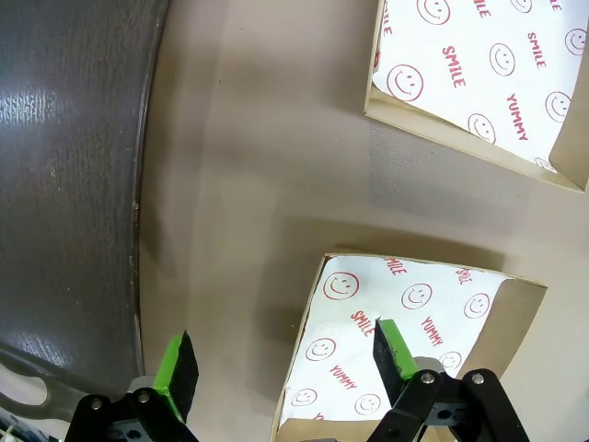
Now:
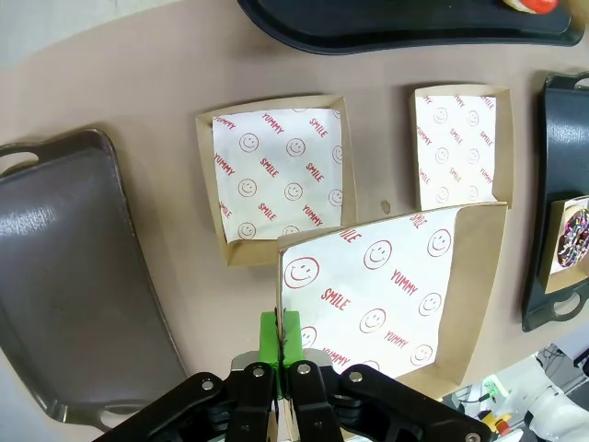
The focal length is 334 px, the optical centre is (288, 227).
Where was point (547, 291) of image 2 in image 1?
out of view
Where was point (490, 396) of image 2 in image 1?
out of view
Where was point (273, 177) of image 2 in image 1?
[482, 18]
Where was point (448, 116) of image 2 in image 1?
out of view
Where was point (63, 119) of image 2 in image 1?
out of view
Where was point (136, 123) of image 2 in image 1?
out of view
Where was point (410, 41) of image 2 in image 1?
out of view
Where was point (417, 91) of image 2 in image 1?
out of view
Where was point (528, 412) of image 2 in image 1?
out of view
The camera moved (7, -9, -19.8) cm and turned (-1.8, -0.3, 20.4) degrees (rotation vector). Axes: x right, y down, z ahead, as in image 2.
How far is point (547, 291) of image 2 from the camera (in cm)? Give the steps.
Same point in image 1: out of view, so can't triangulate
Depth ≈ 38.9 cm
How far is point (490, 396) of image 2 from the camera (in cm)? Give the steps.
Same point in image 1: out of view, so can't triangulate
Depth ≈ 67.1 cm
